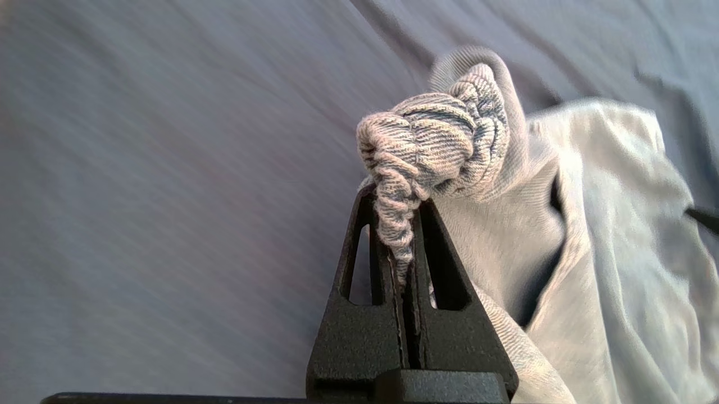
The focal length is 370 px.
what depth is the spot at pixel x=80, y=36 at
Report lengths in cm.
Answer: 19.2 centimetres
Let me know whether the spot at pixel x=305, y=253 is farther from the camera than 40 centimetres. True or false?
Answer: False
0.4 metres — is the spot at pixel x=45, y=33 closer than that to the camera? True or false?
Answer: True
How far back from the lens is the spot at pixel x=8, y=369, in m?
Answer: 0.158 metres
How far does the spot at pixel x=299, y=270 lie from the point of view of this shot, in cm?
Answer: 20.9 centimetres
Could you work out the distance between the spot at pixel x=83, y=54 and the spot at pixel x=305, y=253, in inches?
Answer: 6.3 inches
